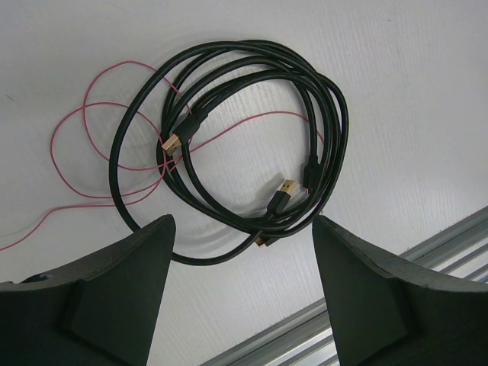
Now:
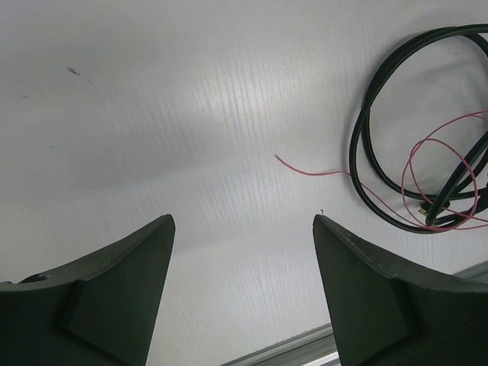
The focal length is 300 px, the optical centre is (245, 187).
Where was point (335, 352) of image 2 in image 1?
[318, 334]
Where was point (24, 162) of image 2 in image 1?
out of view
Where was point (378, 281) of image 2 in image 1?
on the gripper
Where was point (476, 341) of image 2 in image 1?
on the gripper
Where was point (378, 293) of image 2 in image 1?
on the gripper
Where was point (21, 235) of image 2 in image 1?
out of view
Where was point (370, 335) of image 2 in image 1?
on the gripper
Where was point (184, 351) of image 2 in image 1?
[162, 354]
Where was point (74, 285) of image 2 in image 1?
on the gripper
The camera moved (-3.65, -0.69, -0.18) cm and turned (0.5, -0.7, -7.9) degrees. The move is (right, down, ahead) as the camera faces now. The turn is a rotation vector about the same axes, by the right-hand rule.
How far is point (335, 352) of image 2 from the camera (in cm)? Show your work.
In image 1: (318, 334)
Lens distortion: small
Corrected for the turn = (318, 334) rotated by (-0.5, 0.7, 7.9) degrees = (301, 347)
Parallax in x = 301 - 335 = -34 px
Pixels from centre = 301 - 245 = 56 px
Depth = (focal length * move right - pixels from centre * move ahead) / parallax = (300 * (-3.65) - 56 * (-0.18)) / (-34) = (-1095 - (-10.08)) / (-34) = -1084.92 / (-34) = 31.9 cm
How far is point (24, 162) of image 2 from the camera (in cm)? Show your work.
In image 1: out of view, so can't triangulate
Estimated depth ~ 19.3 cm
